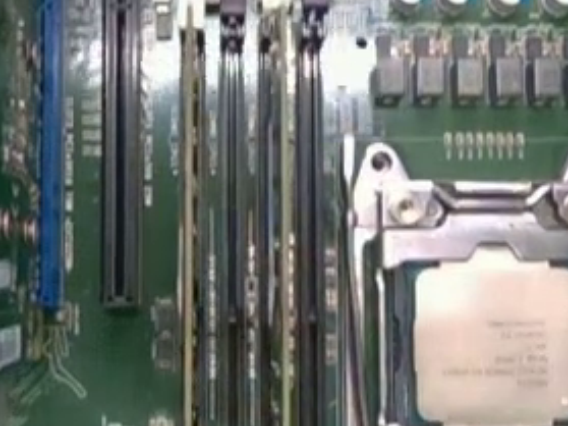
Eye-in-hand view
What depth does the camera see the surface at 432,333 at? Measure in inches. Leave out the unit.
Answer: 8.1
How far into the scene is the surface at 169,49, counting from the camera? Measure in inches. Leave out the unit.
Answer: 8.4
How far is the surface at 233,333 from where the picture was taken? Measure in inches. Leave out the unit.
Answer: 8.1
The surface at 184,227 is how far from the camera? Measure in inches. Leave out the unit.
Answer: 7.4
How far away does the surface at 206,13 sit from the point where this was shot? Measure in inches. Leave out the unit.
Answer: 8.3
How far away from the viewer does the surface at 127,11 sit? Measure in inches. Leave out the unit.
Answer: 8.2
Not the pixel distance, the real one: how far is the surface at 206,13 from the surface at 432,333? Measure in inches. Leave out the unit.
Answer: 4.0
